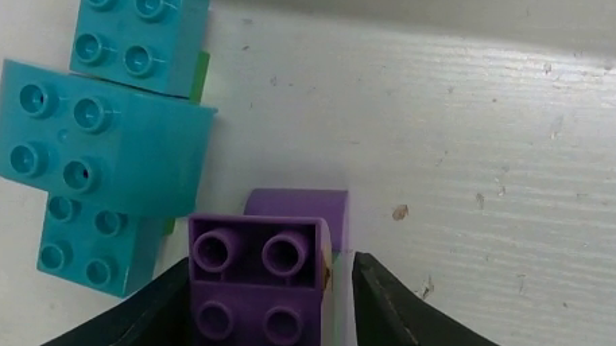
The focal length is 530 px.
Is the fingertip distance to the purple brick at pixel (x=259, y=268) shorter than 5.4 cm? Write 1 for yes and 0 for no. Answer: 1
